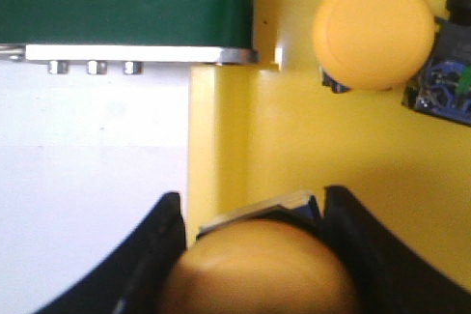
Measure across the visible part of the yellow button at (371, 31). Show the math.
Actual span ≈ 3.7 cm
Opposite edges: (313, 31), (433, 31)
Span in the image = 433 − 313 = 120 px
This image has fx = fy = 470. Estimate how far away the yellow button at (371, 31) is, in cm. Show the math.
Depth = focal length × actual span ÷ span in the image = 470 × 3.7 ÷ 120 = 14.5 cm
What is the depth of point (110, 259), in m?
0.084
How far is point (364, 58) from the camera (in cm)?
14.7
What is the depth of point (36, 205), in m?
0.244
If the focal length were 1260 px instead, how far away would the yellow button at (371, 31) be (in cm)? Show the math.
Depth = focal length × actual span ÷ span in the image = 1260 × 3.7 ÷ 120 = 38.9 cm
